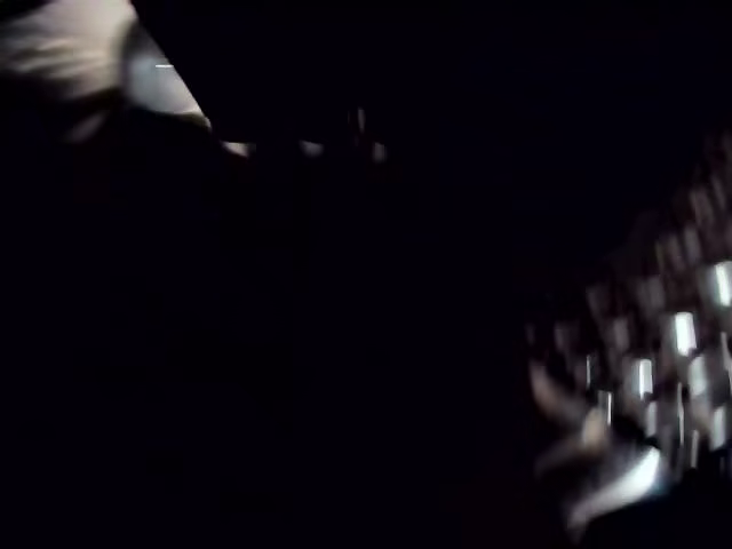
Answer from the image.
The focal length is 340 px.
- the spot at [715, 277] depth (from camera): 8 cm
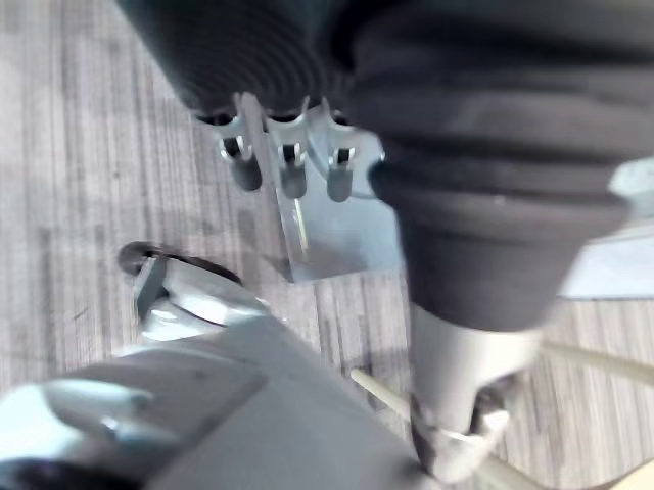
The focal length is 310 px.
- the spot at [328, 71] depth (from camera): 7 cm
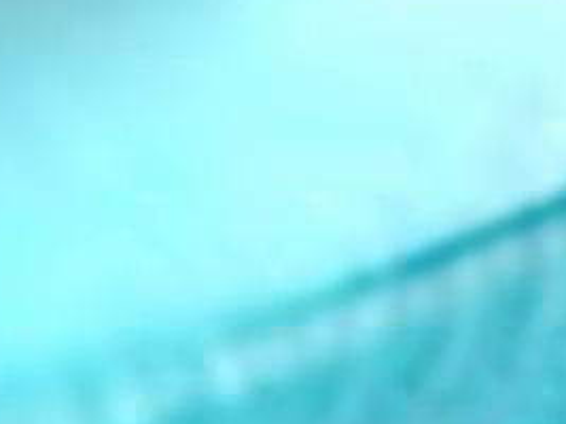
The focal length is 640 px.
- the spot at [408, 357] depth (from camera): 16 cm
